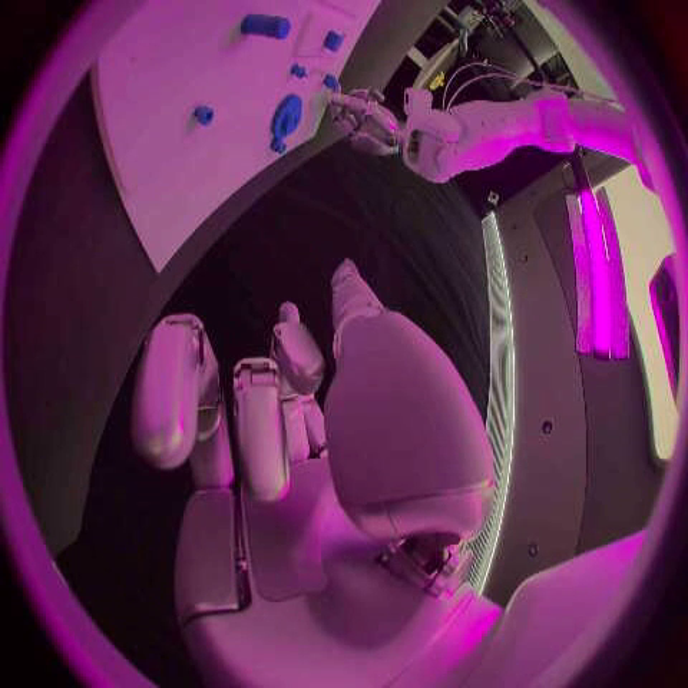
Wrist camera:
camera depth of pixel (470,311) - 49.6 inches.
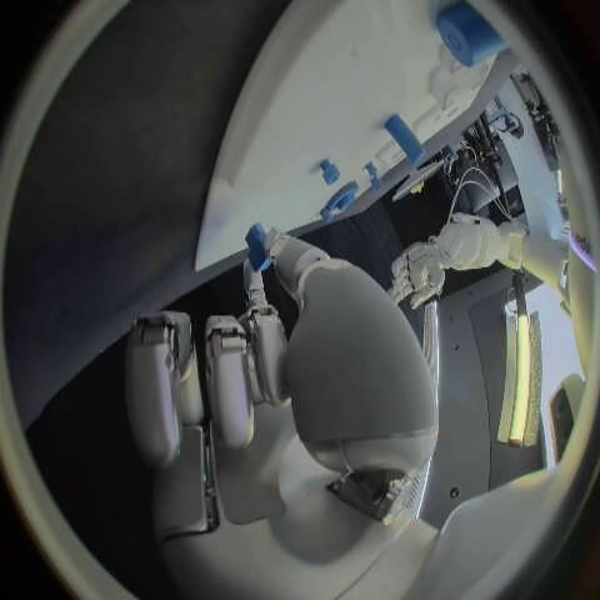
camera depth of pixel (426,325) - 81.4 inches.
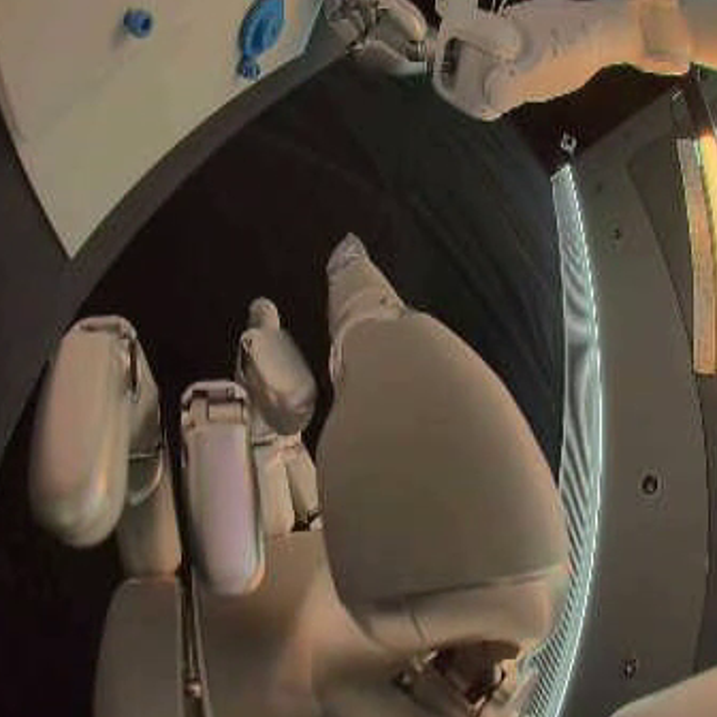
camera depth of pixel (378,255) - 30.7 inches.
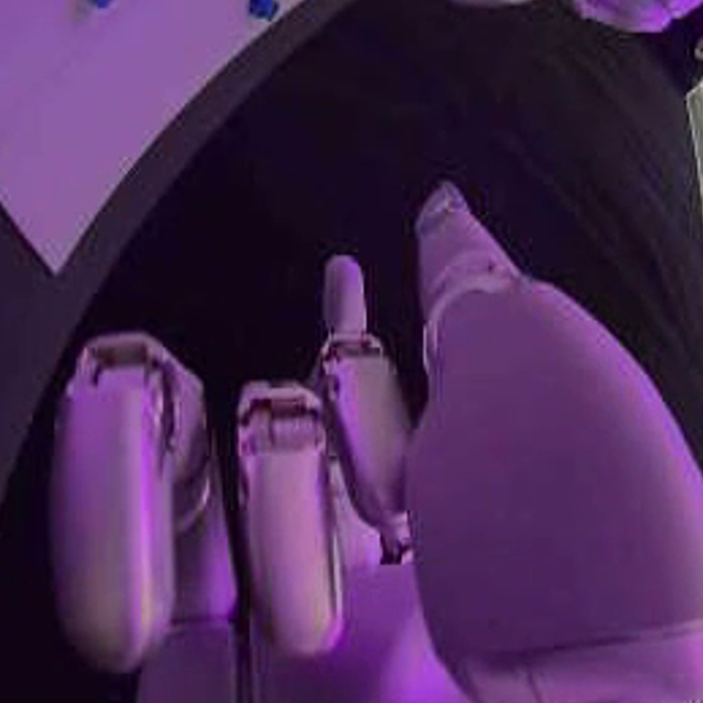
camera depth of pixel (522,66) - 37.1 inches.
